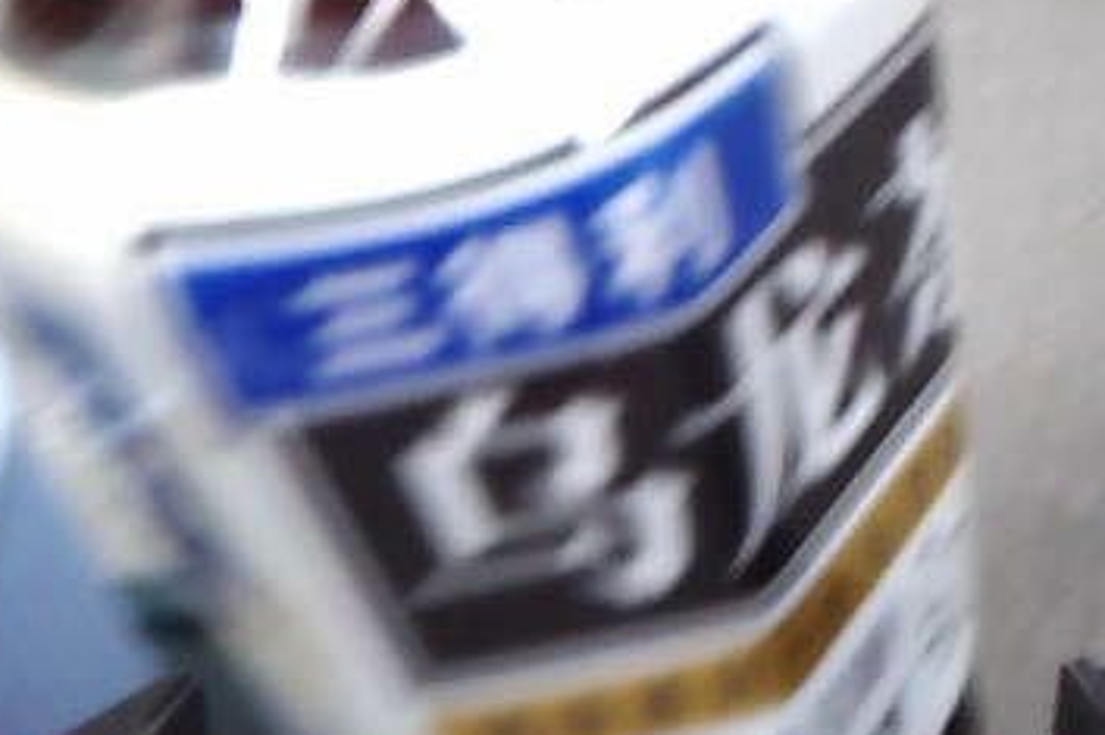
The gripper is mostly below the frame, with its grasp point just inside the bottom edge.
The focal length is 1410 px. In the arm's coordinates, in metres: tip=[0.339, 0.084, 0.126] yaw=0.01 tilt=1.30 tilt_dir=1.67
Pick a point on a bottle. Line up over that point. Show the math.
Bottle: at (543, 351)
Spot straight below the gripper: (640, 713)
Gap right in the image ≈ 0.011 m, after correcting for the viewing angle (in raw pixels, the point is left of the landing spot)
Gap up in the image ≈ -0.021 m, after correcting for the viewing angle (in raw pixels, the point is above the landing spot)
Image right, in the arm's axes = (cos(yaw), sin(yaw)) = (cos(0.01), sin(0.01)) = (1.000, 0.010)
Image up, in the arm's axes = (-sin(yaw), cos(yaw)) = (-0.010, 1.000)
Move = gap right × image right + gap up × image up = 0.011 × (1.000, 0.010) + (-0.021) × (-0.010, 1.000) = (0.011, -0.021) m
Goal = tip + move = (0.339, 0.084) + (0.011, -0.021) = (0.350, 0.063) m
Distance to move = √(0.011² + (-0.021)²) = 0.024 m
Lined up to begin with (within 0.02 m)? 0.024 ≥ 0.02, so no
